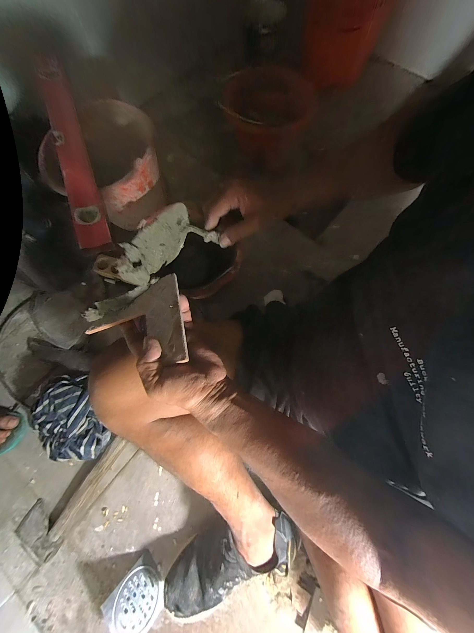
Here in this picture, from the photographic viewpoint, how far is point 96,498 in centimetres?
49.0

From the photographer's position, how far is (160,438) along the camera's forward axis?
1.046 ft

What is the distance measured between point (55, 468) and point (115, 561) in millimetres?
256

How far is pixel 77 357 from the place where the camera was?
555 millimetres

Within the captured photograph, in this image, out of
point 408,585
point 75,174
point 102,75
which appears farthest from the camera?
point 102,75

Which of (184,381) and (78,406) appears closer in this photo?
(184,381)

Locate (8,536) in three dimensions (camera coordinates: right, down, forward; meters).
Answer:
(-0.534, 0.513, 0.477)

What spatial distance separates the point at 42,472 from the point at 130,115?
3.007ft

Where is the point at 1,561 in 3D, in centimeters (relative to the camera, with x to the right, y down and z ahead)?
(-53.2, 55.1, 46.1)

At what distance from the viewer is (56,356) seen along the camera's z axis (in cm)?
55.2

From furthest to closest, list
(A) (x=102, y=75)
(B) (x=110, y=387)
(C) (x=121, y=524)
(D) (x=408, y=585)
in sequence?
1. (A) (x=102, y=75)
2. (C) (x=121, y=524)
3. (B) (x=110, y=387)
4. (D) (x=408, y=585)

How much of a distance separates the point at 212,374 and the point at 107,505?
520 mm

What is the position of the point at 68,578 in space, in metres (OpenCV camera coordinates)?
(-0.379, 0.588, 0.459)

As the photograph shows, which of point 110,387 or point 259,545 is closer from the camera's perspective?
point 110,387

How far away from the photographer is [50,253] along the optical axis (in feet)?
1.80

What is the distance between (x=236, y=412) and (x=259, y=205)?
0.28 m

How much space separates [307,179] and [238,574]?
107.9 cm

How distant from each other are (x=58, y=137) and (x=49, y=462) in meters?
0.77

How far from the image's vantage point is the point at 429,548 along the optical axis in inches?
6.59

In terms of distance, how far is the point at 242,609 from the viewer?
440 mm

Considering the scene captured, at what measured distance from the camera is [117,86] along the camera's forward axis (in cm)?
80.0

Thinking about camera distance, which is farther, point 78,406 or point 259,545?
point 78,406

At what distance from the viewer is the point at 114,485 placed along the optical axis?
49.6 cm
